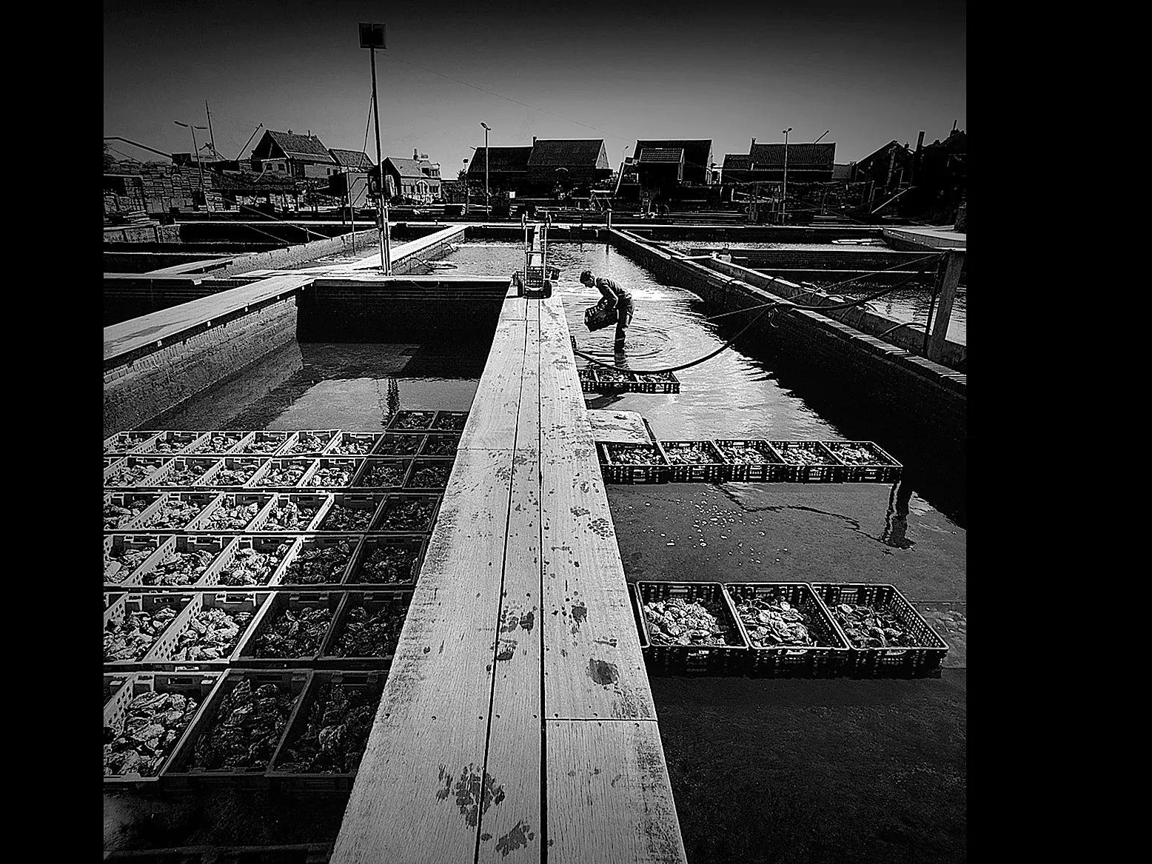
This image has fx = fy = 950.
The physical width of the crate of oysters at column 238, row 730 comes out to 1.1 ft.
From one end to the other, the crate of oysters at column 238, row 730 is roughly 2.0 ft.
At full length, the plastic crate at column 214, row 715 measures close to 1.9 ft.
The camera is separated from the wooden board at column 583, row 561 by 12.1 ft.
